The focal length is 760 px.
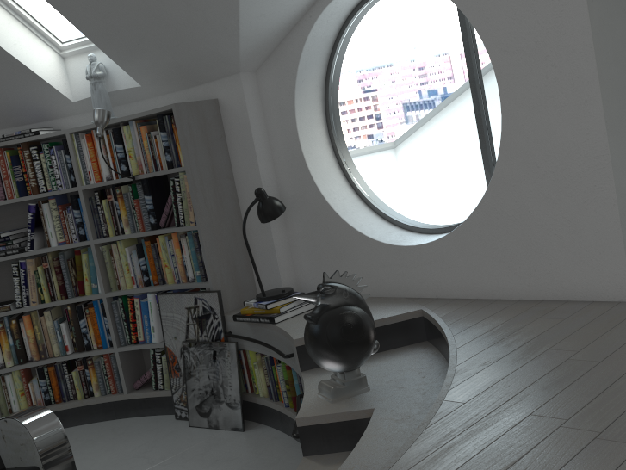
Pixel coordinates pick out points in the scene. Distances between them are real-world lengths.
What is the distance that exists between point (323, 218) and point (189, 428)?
1629 mm

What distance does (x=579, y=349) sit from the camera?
2.88 m

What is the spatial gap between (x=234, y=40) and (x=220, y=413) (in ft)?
7.52

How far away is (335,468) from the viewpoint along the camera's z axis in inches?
123

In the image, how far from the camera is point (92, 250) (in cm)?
534

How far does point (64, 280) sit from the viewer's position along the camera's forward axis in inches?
216

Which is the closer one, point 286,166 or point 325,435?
point 325,435

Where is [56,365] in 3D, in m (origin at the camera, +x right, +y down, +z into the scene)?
(-1.82, 0.92, 5.53)

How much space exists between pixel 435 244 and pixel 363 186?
17.5 m

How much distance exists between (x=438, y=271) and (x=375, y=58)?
101 ft

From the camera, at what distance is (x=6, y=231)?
220 inches

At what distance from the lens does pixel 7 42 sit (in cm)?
493

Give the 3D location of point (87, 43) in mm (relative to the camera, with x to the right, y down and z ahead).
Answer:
(-1542, -1312, 5273)

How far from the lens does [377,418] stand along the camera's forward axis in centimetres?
309

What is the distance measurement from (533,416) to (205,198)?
297cm

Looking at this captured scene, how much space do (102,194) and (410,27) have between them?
29.9 metres

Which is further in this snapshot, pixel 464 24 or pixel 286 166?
pixel 464 24

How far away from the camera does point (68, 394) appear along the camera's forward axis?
18.3 ft

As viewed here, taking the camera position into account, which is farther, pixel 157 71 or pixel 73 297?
pixel 73 297

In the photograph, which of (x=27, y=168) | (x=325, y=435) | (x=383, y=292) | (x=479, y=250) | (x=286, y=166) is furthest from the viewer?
(x=27, y=168)

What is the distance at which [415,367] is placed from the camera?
143 inches

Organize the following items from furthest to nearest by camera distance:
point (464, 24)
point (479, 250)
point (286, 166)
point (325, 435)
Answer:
1. point (464, 24)
2. point (286, 166)
3. point (479, 250)
4. point (325, 435)

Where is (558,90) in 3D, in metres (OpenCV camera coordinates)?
(1.11, -0.65, 3.40)
